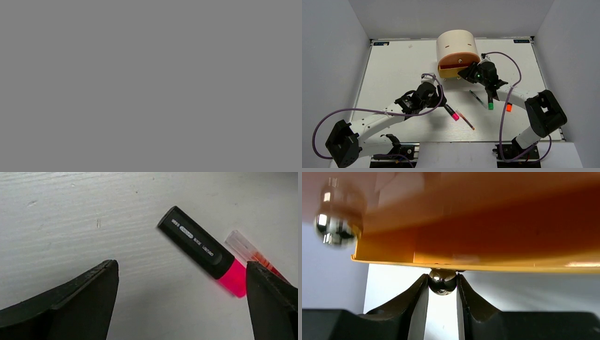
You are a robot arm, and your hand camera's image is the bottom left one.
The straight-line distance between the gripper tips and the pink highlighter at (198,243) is 0.100 metres.
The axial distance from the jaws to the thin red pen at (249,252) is 0.083 metres.
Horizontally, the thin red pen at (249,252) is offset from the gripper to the right.
